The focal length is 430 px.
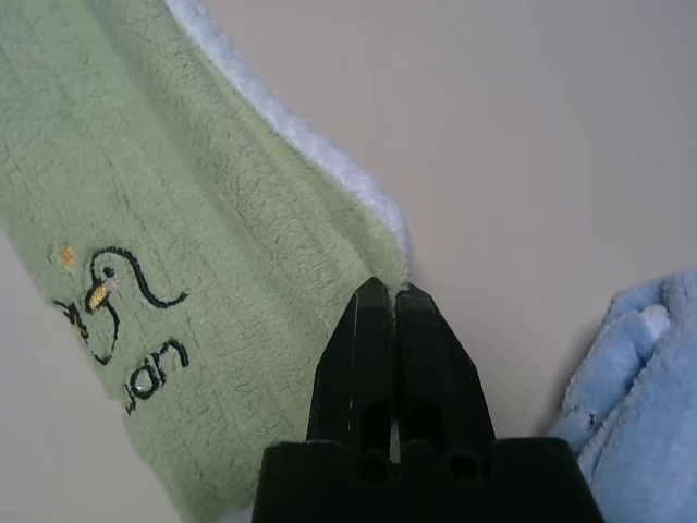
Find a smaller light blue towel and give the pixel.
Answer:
[643,381]

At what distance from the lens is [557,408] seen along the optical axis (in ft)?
0.550

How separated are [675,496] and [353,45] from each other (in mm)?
213

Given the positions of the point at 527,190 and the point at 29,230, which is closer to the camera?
the point at 29,230

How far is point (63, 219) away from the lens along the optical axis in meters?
0.142

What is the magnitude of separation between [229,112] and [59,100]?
60 millimetres

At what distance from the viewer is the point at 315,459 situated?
6.5 centimetres

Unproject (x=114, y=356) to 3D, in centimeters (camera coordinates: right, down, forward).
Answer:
(-7.1, 2.9, 13.2)

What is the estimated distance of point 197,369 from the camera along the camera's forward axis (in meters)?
0.133

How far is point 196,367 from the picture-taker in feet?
0.438

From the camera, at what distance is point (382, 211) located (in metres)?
0.148

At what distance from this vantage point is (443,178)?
0.198 metres

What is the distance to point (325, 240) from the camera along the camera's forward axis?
14.6 cm

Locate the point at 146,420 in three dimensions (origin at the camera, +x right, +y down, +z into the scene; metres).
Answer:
(-0.060, 0.048, 0.130)

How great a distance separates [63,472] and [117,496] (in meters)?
0.018

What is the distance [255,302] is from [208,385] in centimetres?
2.9

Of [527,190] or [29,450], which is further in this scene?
[527,190]

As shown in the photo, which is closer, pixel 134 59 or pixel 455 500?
pixel 455 500
